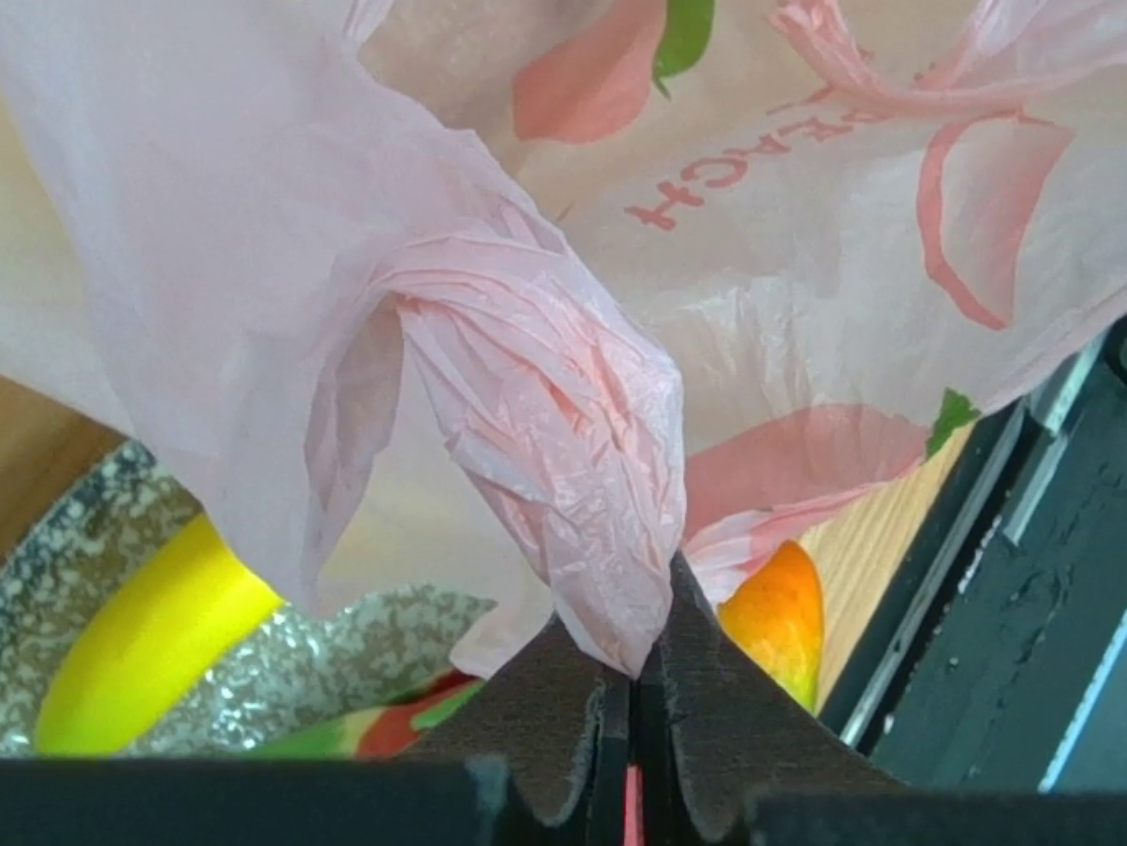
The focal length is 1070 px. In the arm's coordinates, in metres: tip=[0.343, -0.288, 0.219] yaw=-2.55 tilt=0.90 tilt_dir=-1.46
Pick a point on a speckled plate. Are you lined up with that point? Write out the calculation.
Speckled plate: at (309, 667)
Spot straight below the gripper: (303, 431)
Gap right in the picture ≈ -0.001 m
Gap up in the picture ≈ -0.074 m
Picture right, in the arm's axes = (cos(yaw), sin(yaw)) = (cos(-2.55), sin(-2.55)) = (-0.830, -0.558)
Picture up, in the arm's axes = (-sin(yaw), cos(yaw)) = (0.558, -0.830)
Move = gap right · picture right + gap up · picture up = -0.001 · (-0.830, -0.558) + (-0.074) · (0.558, -0.830) = (-0.040, 0.062) m
Target = tip + move = (0.343, -0.288) + (-0.040, 0.062) = (0.303, -0.226) m
Length of the move = √((-0.040)² + 0.062²) = 0.074 m
Lined up (within 0.02 m)? 0.074 ≥ 0.02, so no
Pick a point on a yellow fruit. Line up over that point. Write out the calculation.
Yellow fruit: at (193, 602)
Spot straight below the gripper: (303, 431)
Gap right in the picture ≈ -0.038 m
Gap up in the picture ≈ -0.040 m
Picture right, in the arm's axes = (cos(yaw), sin(yaw)) = (cos(-2.55), sin(-2.55)) = (-0.830, -0.558)
Picture up, in the arm's axes = (-sin(yaw), cos(yaw)) = (0.558, -0.830)
Move = gap right · picture right + gap up · picture up = -0.038 · (-0.830, -0.558) + (-0.040) · (0.558, -0.830) = (0.009, 0.054) m
Target = tip + move = (0.343, -0.288) + (0.009, 0.054) = (0.352, -0.234) m
Length of the move = √(0.009² + 0.054²) = 0.055 m
Lined up already (within 0.02 m)? 0.055 ≥ 0.02, so no
